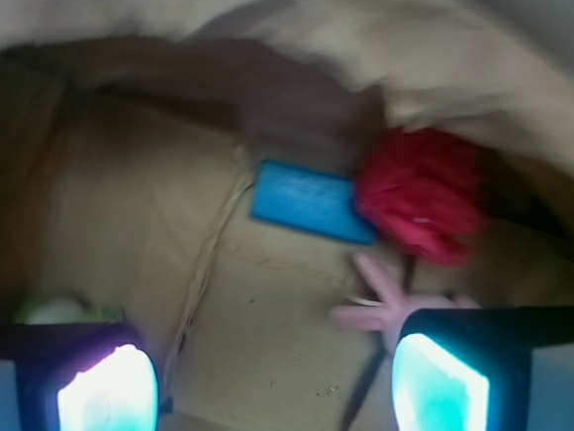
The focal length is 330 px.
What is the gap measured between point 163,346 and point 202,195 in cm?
8.3

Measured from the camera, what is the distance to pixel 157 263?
0.170 metres

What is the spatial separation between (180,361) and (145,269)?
0.052 meters

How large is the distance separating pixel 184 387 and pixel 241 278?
6.5cm

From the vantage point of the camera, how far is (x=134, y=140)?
0.562 feet

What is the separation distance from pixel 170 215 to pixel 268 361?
94 millimetres

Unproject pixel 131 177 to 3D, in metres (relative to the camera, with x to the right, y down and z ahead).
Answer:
(-0.084, -0.021, 0.171)

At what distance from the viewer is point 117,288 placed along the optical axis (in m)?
0.167

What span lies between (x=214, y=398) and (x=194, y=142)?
0.138m

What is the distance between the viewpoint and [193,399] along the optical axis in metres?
0.164

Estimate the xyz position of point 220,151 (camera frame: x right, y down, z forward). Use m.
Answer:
(-0.036, -0.035, 0.176)

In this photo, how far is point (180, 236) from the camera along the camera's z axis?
0.563 ft

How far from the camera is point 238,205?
17.5 cm

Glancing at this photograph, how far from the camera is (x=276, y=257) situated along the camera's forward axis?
0.175 m

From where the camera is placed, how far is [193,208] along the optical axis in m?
0.173

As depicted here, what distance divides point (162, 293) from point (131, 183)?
0.062 metres

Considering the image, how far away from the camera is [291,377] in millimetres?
170

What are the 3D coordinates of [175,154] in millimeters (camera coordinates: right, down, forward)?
(-60, -33, 173)
